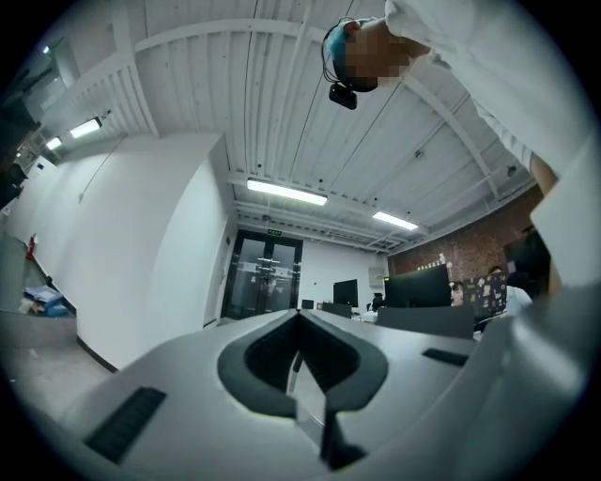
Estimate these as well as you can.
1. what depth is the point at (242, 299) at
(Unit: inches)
119.2 in from the camera.
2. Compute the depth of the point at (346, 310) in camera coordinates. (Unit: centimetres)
Maybe 152.1 cm.
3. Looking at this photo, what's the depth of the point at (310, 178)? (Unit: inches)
It's about 84.4 in away.
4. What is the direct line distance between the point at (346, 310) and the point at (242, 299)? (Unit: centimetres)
Close to 247.7 cm.
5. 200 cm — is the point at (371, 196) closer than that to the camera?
No.
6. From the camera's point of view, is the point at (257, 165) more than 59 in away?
Yes.
